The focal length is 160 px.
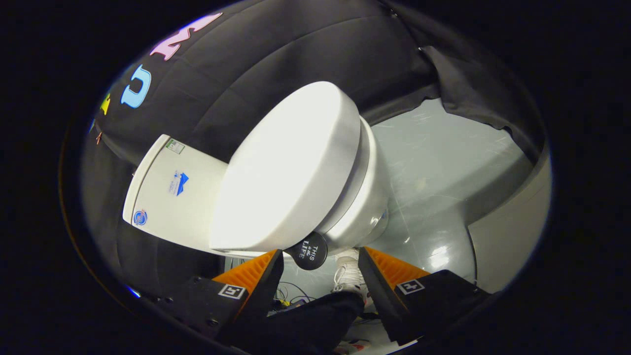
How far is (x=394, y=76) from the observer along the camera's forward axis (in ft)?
1.492

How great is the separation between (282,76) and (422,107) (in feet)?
1.744

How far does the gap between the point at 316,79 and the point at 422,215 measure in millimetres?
627

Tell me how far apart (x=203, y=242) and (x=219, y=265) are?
124.4 cm

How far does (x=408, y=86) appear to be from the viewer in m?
0.484

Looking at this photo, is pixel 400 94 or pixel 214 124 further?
pixel 214 124

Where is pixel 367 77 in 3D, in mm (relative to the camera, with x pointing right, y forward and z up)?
(183, 474, 473)

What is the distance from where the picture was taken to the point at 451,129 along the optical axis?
351mm

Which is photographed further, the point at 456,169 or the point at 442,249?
the point at 456,169

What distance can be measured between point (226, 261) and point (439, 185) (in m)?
1.664

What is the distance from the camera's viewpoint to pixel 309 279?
0.461 metres

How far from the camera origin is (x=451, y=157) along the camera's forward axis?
0.340m

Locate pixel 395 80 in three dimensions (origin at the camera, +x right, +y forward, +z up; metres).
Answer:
(0.309, 0.471, 0.484)

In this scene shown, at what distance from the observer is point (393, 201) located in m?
0.418

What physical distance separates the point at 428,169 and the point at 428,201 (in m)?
0.105

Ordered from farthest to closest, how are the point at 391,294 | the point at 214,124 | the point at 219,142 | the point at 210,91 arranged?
the point at 219,142 > the point at 214,124 > the point at 210,91 > the point at 391,294

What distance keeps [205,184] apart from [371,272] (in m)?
0.528

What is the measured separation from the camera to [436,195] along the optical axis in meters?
0.345

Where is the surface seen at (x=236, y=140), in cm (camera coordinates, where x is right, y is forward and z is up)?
(-41.8, 70.8, 25.0)

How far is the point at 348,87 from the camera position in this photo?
1.706 ft

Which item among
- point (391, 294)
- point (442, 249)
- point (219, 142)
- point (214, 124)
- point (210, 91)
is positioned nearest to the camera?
point (391, 294)

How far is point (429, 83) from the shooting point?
438mm

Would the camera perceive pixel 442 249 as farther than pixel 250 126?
No
